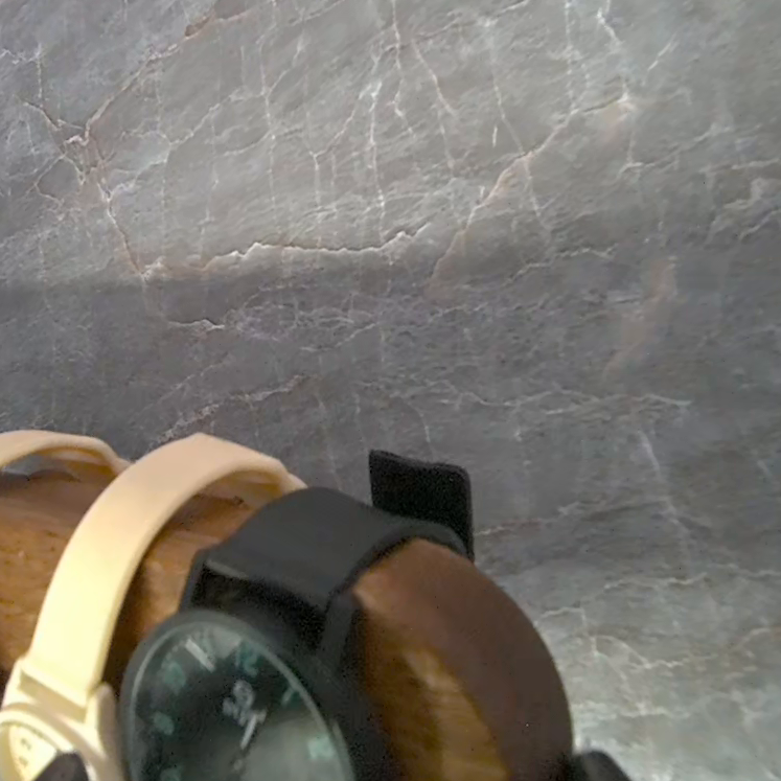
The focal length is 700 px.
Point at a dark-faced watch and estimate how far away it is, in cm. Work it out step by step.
Position in the image: (256, 740)
Opposite edges: (124, 680), (384, 737)
Apparent size = sqrt((384 - 124)^2 + (737 - 680)^2) = 266 px
True size ≈ 3.4 cm
Depth = focal length * true size / apparent size = 700 * 3.4 / 266 = 8.9 cm
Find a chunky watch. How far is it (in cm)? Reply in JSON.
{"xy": [54, 714], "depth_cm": 10.4}
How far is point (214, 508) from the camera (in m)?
0.11
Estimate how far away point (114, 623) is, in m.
0.10
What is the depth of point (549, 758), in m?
0.08
